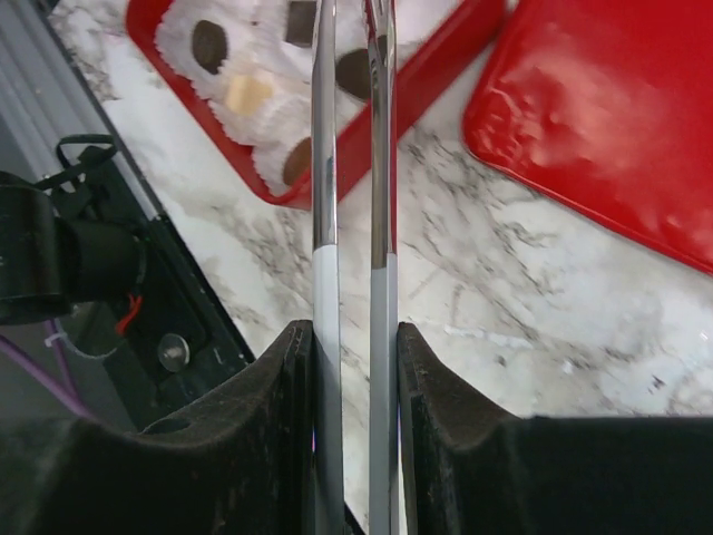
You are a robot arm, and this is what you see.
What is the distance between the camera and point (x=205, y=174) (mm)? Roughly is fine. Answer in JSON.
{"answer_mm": 372}
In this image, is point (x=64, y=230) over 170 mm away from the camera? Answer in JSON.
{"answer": true}
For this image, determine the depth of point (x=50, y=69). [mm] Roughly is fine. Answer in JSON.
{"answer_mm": 437}
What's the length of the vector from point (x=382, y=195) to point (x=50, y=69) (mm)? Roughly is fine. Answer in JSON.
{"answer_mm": 433}
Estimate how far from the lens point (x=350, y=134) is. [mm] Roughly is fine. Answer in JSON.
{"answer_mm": 266}
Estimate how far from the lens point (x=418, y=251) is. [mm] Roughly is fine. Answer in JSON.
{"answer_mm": 307}
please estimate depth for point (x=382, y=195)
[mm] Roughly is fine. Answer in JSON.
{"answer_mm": 145}
